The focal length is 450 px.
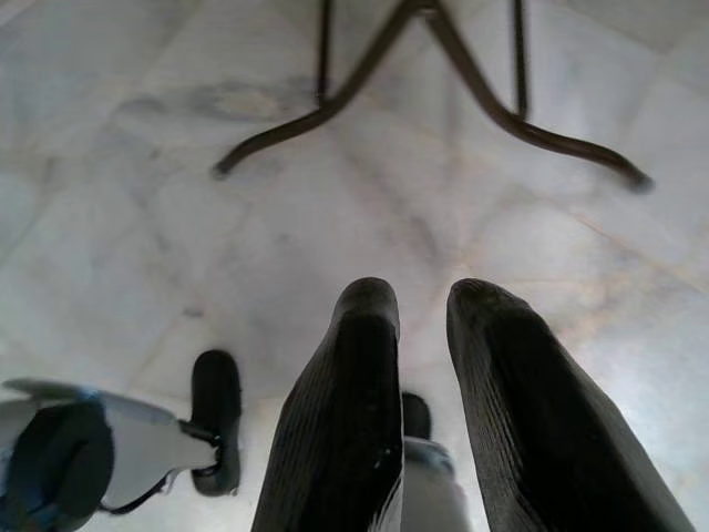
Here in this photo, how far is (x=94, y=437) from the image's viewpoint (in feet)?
1.04

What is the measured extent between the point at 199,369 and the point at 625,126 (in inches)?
28.69

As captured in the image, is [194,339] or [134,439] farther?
[194,339]

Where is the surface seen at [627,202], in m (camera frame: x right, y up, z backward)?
(0.399, 0.090, -0.652)

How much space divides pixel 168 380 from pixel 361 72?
1.684 feet

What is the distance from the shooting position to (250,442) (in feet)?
2.11

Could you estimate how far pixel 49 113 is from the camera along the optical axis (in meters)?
0.84

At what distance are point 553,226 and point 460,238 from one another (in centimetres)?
13.6

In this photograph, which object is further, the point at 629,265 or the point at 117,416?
the point at 629,265

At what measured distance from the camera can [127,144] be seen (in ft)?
2.63

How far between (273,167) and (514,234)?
0.39 meters

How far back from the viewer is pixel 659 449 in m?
0.59

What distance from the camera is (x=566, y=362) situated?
0.07 m

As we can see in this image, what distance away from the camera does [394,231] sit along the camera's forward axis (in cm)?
67.5

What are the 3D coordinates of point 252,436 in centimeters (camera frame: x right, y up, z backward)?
(-14.6, -24.7, -64.5)

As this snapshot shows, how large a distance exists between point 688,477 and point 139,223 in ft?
2.86

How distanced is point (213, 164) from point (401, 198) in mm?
321

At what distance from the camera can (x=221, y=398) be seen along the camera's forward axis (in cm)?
61.4

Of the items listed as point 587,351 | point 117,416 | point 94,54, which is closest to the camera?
point 117,416

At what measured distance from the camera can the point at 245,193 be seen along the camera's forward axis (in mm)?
718

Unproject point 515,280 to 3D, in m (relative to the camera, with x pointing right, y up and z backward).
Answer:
(0.232, -0.025, -0.646)

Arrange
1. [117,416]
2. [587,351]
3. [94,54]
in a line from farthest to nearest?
[94,54] → [587,351] → [117,416]

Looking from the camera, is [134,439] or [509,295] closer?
[509,295]
